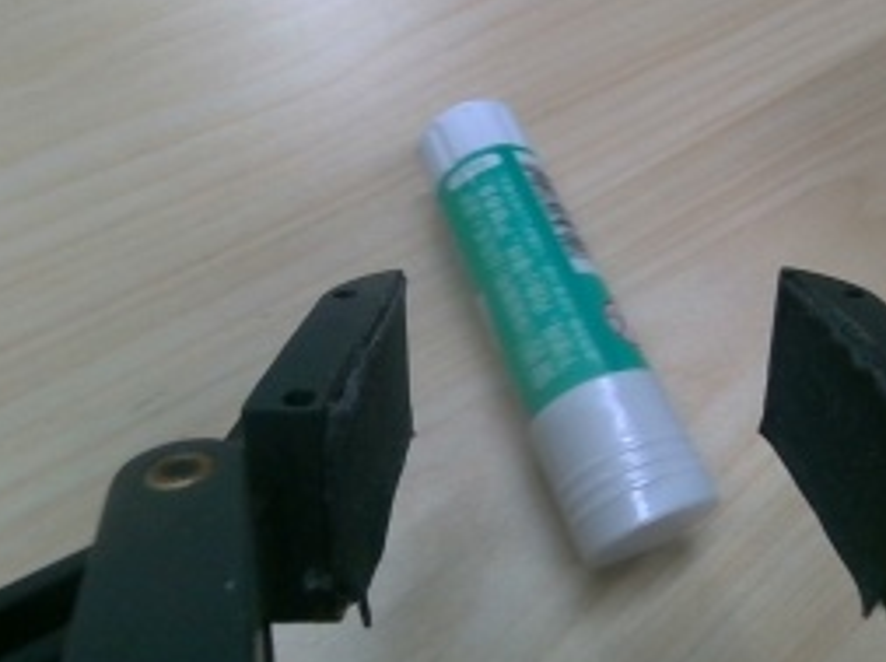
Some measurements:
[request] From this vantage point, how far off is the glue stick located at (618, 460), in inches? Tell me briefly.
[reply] The distance between the lens and the glue stick located at (618, 460) is 5.2 inches.
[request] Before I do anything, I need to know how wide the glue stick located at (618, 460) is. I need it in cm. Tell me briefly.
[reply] Side to side, the width of the glue stick located at (618, 460) is about 2.3 centimetres.
